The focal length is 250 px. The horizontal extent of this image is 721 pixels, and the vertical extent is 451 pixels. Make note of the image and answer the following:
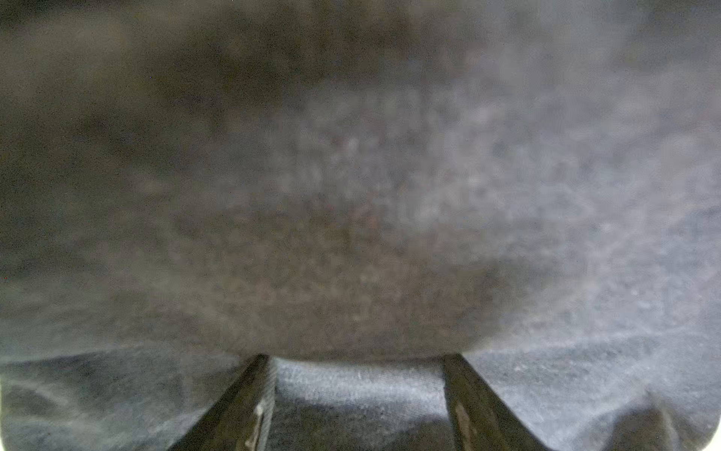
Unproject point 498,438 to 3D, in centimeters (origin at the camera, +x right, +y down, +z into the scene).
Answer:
(3.3, 4.7, 6.0)

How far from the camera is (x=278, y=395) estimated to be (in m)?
0.096

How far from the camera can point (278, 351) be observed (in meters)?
0.088

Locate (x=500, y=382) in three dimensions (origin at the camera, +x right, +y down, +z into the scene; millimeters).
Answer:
(59, 62, 105)

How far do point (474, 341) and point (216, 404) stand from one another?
0.087m

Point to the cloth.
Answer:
(389, 196)

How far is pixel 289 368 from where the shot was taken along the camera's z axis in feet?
0.300

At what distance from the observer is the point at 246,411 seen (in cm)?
7.2

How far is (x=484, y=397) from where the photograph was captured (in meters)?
0.070

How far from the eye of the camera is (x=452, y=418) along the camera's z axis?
0.086 metres

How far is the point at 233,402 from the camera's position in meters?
0.069

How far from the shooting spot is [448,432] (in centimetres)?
11.2
